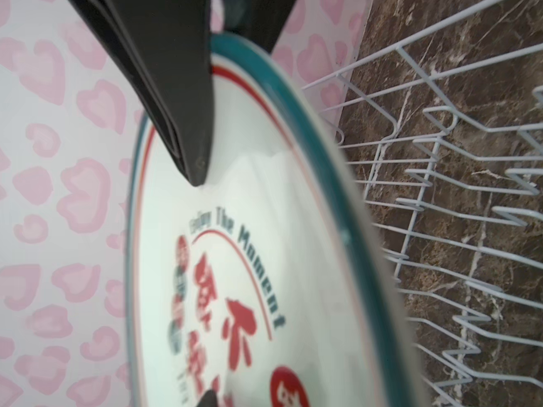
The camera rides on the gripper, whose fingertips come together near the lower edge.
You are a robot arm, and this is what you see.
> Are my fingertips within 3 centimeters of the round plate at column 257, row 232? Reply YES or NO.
NO.
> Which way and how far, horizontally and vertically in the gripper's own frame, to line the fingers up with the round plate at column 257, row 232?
Left 0.3 centimeters, up 5.6 centimeters.
